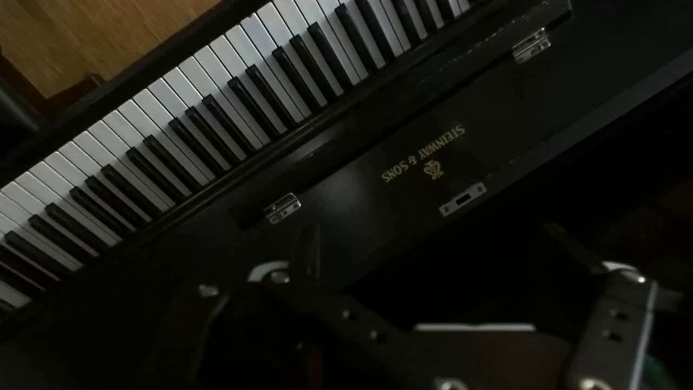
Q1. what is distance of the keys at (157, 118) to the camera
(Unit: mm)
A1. The depth is 514 mm.

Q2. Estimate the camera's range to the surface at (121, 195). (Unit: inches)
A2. 21.6 in or so.

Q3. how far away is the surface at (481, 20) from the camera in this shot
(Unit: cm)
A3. Around 52.7 cm.

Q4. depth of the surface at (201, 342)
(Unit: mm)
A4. Looks like 89 mm.

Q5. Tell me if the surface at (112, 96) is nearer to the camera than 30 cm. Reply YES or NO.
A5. NO

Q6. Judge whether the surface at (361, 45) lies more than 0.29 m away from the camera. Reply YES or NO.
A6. YES

